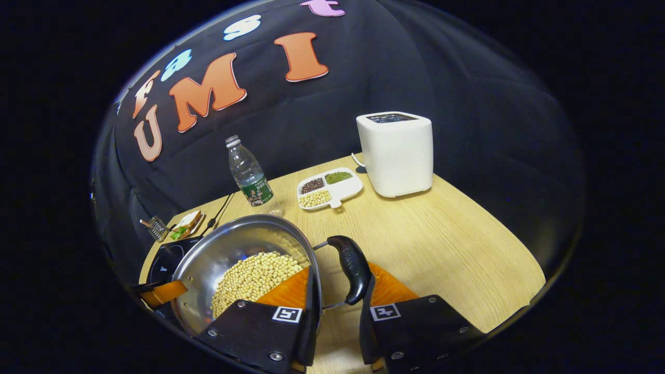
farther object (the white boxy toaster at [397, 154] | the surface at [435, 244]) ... the white boxy toaster at [397, 154]
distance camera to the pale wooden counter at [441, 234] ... 20.5 cm
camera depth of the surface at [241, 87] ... 41.9 cm
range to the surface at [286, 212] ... 37.3 cm
